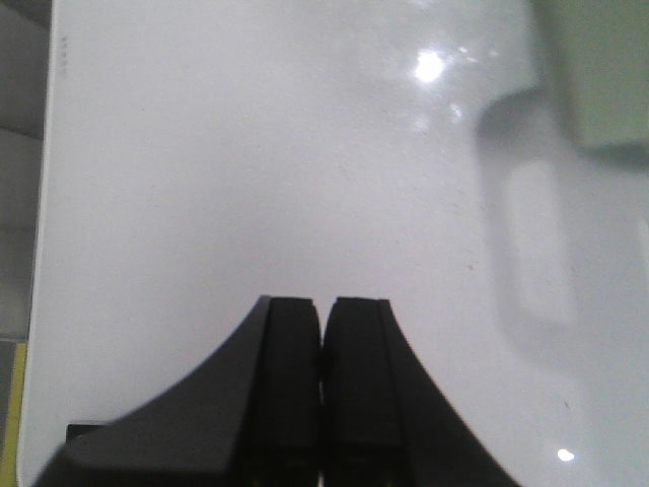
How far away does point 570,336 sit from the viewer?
0.283 metres

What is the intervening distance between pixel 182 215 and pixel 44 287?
0.140 m

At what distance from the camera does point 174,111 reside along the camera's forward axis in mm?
411

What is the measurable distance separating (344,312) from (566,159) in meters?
0.248

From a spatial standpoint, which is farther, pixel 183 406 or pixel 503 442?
pixel 503 442

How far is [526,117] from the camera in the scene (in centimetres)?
31.6

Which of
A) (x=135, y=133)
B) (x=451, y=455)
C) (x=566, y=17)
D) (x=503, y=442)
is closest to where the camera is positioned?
(x=451, y=455)

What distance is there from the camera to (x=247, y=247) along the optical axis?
0.361 metres

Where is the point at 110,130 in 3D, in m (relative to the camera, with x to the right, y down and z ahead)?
(-0.185, -0.078, 0.431)

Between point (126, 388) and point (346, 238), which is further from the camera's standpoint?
point (126, 388)

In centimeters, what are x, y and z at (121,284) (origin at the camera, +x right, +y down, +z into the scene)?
(-16.0, 5.0, 39.1)

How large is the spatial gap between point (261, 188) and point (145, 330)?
0.137 m

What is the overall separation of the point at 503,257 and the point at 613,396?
3.64 inches

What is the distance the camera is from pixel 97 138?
0.434 meters

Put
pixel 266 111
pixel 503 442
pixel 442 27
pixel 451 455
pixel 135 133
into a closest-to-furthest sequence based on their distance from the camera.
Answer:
1. pixel 451 455
2. pixel 503 442
3. pixel 442 27
4. pixel 266 111
5. pixel 135 133

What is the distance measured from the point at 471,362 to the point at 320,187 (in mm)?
151

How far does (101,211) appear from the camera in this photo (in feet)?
1.357

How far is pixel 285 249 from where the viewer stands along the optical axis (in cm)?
35.1

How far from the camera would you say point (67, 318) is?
0.402m

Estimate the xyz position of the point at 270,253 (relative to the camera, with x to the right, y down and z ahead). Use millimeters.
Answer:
(-39, 23, 354)

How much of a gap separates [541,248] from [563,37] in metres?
0.136

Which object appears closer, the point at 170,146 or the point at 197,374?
the point at 197,374

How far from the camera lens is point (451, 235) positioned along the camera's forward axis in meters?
0.315
